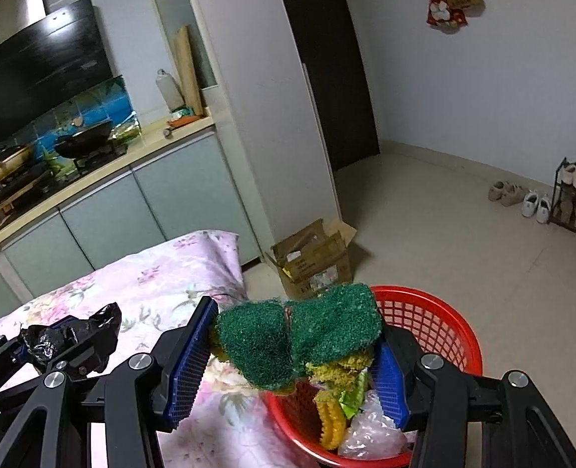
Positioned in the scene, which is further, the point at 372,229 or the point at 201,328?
the point at 372,229

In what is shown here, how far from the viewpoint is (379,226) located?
1.573 meters

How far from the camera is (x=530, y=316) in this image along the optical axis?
84.1cm

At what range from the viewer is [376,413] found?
0.270 meters

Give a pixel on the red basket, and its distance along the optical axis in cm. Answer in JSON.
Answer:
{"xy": [439, 320], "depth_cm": 29.3}

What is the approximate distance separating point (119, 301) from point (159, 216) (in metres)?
0.880

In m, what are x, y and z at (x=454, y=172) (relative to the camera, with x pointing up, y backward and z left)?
(0.406, -1.825, -1.121)

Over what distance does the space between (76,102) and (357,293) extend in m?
1.824

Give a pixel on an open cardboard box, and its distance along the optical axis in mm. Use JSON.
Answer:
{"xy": [315, 260], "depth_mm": 1158}

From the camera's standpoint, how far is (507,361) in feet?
2.469

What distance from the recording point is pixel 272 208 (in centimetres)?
117.2

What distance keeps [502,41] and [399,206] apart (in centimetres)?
115.8

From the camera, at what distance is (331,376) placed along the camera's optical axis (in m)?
0.088

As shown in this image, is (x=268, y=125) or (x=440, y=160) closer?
(x=268, y=125)

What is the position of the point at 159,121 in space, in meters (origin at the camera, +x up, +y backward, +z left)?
(0.633, -1.548, 0.726)

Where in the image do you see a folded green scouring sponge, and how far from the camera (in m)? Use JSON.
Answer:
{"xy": [300, 334], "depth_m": 0.096}

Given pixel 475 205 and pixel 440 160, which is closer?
pixel 475 205

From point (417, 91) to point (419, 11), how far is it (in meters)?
0.585

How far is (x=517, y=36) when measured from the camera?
98.6 cm

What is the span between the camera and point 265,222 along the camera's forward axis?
1230mm

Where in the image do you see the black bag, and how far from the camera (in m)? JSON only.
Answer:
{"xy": [60, 336], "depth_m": 0.144}
